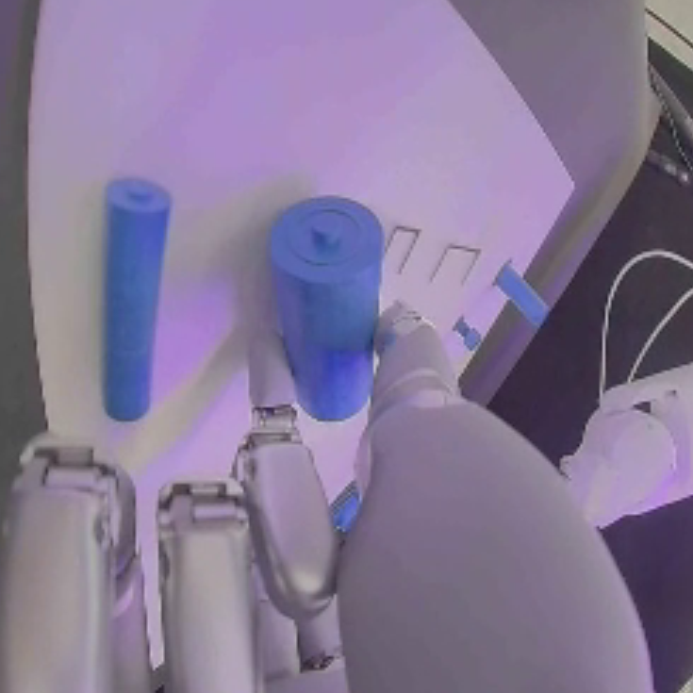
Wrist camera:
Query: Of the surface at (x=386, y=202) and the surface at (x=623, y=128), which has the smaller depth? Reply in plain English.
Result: The surface at (x=386, y=202) is closer.
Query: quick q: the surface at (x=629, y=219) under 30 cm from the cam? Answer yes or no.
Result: no
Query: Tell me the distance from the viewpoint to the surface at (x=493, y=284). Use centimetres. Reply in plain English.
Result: Close to 28.5 cm.
